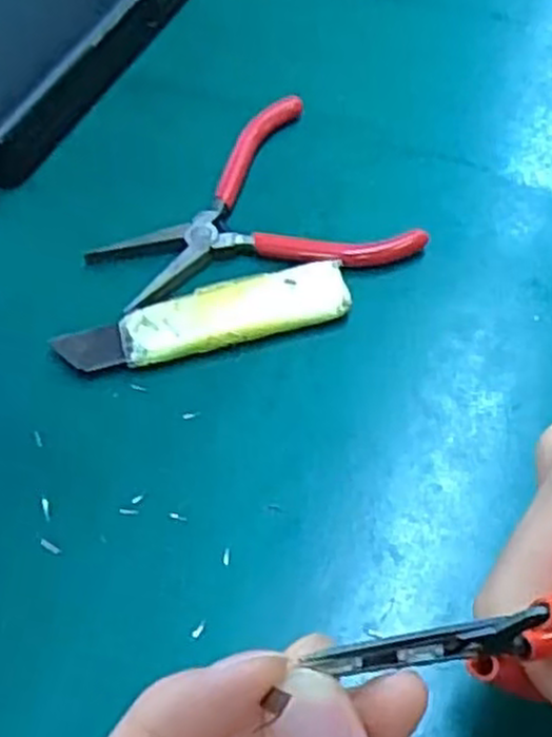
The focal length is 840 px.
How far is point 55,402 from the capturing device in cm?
30.0

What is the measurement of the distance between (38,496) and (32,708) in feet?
0.22

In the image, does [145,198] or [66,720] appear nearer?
[66,720]

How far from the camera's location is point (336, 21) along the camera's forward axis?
0.41 meters

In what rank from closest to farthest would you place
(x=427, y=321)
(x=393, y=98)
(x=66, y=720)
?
(x=66, y=720) → (x=427, y=321) → (x=393, y=98)

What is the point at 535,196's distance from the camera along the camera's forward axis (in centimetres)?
34.1

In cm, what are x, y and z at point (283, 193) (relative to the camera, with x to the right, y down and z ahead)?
(0.4, -7.1, 34.9)

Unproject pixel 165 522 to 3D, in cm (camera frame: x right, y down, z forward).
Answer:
(-3.5, 4.9, 27.1)

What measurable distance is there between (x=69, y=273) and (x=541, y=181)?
0.20 meters

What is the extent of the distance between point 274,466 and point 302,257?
0.287ft

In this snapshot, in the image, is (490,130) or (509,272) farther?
(490,130)

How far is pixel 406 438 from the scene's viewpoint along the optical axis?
0.927ft

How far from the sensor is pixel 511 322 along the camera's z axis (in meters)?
0.31

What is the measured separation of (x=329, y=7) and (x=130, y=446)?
0.26 m

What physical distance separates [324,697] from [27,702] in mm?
132

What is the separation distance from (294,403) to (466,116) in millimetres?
165

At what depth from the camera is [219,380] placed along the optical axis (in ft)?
0.98

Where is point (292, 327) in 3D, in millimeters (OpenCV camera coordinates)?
(7, -15, 305)

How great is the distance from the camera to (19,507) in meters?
0.28

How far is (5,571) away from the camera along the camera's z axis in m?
0.27

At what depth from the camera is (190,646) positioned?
24.9 centimetres

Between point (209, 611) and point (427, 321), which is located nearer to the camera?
point (209, 611)

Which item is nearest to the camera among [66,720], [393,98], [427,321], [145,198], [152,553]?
[66,720]
